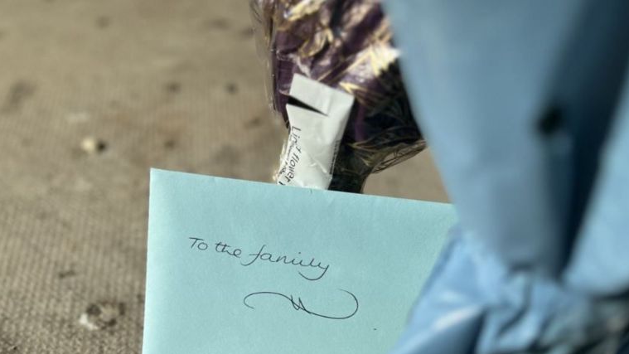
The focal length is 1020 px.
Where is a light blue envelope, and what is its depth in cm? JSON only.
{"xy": [281, 283], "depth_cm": 51.0}
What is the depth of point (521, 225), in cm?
35.4
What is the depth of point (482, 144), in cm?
35.1
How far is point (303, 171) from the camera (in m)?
0.482
